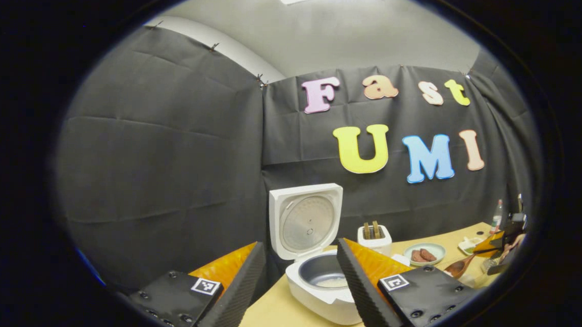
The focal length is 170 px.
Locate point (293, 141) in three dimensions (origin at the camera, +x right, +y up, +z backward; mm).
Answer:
(16, 176, -1125)

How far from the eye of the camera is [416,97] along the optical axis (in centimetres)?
78.0

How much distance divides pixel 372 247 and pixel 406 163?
61.4 centimetres

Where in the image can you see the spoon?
(460, 266)

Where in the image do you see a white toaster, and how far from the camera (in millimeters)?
[374, 238], 535 millimeters

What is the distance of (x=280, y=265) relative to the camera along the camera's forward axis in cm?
100.8

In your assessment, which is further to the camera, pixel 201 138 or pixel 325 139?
pixel 325 139

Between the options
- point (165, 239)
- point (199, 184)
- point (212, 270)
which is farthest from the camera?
point (199, 184)

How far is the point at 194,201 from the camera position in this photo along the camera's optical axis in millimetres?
663

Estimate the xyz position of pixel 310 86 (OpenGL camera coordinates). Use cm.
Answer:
(15.1, 69.9, -116.5)

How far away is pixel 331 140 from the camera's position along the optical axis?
1.015 meters

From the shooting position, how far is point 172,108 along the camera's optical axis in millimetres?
588

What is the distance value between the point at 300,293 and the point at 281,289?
0.174m

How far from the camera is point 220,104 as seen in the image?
895 millimetres

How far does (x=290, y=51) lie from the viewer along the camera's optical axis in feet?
6.921

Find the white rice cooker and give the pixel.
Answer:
(320, 297)

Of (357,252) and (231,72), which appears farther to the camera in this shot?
(231,72)

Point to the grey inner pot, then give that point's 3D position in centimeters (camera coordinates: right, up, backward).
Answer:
[320,271], at (10.1, -42.4, -44.0)

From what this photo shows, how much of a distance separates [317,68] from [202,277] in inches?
129.23

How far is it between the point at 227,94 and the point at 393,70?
4.102ft

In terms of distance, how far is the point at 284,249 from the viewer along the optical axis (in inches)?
16.80
